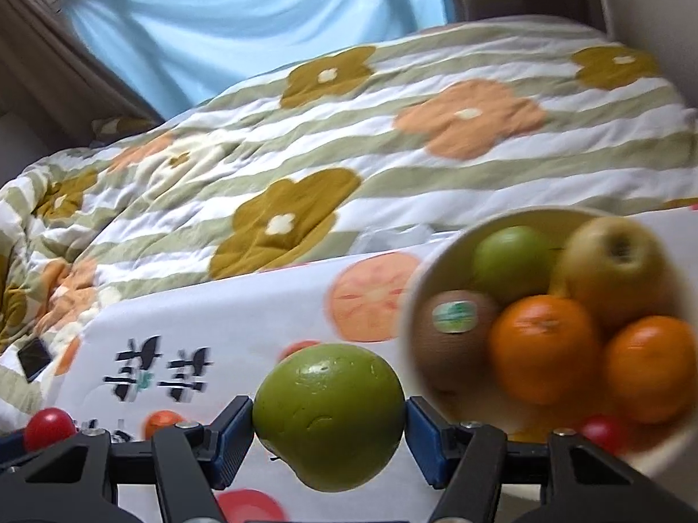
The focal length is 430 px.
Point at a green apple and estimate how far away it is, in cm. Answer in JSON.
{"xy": [329, 416], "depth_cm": 11.8}
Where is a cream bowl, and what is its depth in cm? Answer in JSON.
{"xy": [420, 290], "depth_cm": 26.9}
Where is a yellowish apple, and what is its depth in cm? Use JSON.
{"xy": [613, 267], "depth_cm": 19.4}
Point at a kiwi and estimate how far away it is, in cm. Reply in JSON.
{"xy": [452, 329], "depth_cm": 23.2}
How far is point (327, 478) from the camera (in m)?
0.124
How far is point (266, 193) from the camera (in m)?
0.803
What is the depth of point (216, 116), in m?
1.113
